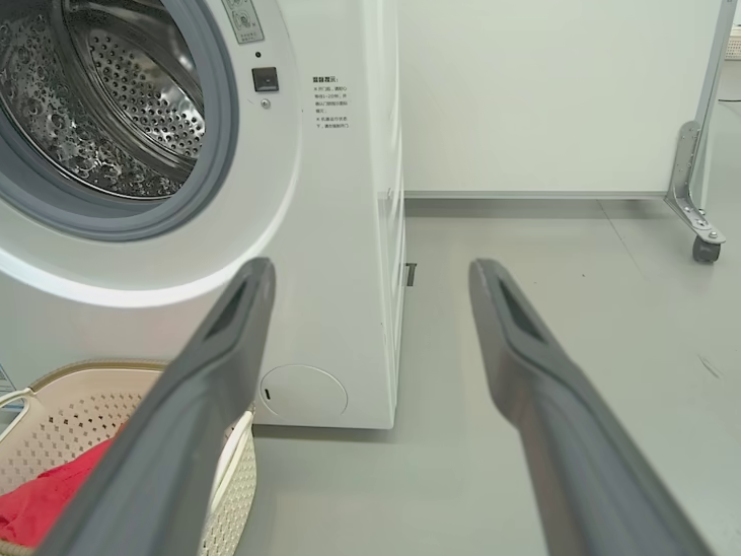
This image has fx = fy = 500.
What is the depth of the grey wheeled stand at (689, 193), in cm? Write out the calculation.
Real size ≈ 24.5 cm
Endpoints: (678, 140), (703, 261)
Size in pixels = √((703 − 678)² + (261 − 140)²) = 124 px
Distance = focal length × real size / size in pixels = 500 × 24.5 / 124 = 98.8 cm
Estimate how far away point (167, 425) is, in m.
0.070
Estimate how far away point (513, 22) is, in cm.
89.6
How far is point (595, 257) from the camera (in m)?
0.993
